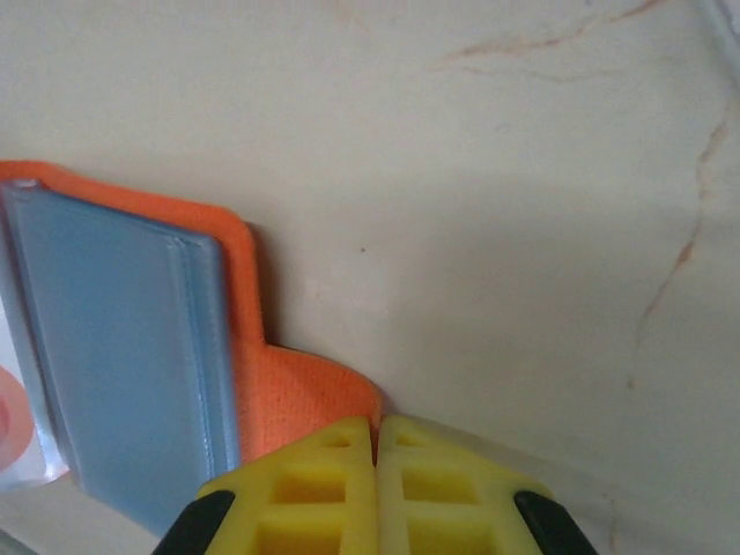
<question>How deep is the orange cover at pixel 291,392 relative to the fingertips, in the gripper's pointing direction? In m, please.</question>
<answer>Close to 0.006 m.</answer>
<question>In a straight line, how far is the card holder at pixel 121,294 from the fingertips? In m, please.</question>
<answer>0.063 m away.</answer>
<question>What lateral offset do the fingertips have to make up to be aligned with the orange cover? In m, please.</question>
<answer>Probably 0.018 m to the left.</answer>
